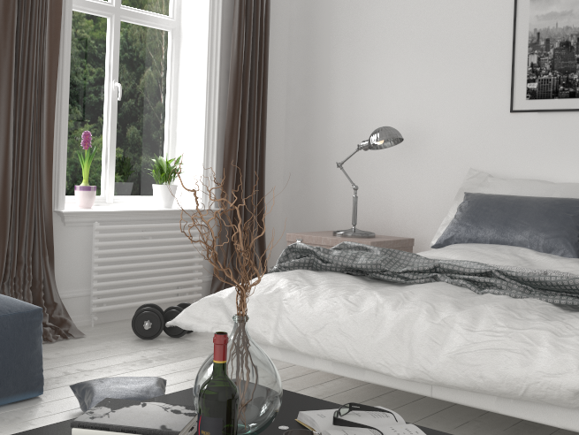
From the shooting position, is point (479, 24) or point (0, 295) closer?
point (0, 295)

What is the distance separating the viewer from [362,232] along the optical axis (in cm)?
496

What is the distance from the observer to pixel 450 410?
128 inches

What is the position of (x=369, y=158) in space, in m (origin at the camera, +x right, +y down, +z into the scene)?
(0.56, -0.41, 5.50)

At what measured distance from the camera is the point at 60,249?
447 cm

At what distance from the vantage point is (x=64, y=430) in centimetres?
187

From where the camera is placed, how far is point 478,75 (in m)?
4.97

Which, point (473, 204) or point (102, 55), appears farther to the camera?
point (102, 55)

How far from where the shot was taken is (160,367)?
374 cm

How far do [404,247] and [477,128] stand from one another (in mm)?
887

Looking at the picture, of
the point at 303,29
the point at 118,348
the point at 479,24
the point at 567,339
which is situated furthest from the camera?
the point at 303,29

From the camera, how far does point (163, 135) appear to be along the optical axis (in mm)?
5493

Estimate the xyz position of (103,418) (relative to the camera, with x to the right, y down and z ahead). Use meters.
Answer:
(-0.43, 0.47, 1.85)

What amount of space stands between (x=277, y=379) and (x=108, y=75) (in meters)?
3.64

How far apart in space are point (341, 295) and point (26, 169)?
82.8 inches

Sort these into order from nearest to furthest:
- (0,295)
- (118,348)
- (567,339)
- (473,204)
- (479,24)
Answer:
(567,339)
(0,295)
(118,348)
(473,204)
(479,24)

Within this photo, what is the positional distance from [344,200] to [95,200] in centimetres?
175

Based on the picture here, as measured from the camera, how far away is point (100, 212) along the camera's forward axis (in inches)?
180

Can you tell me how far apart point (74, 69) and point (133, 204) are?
0.98 m

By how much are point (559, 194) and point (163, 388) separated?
2.50m

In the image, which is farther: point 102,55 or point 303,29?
point 303,29

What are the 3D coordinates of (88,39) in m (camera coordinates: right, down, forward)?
(-1.28, -1.14, 4.94)
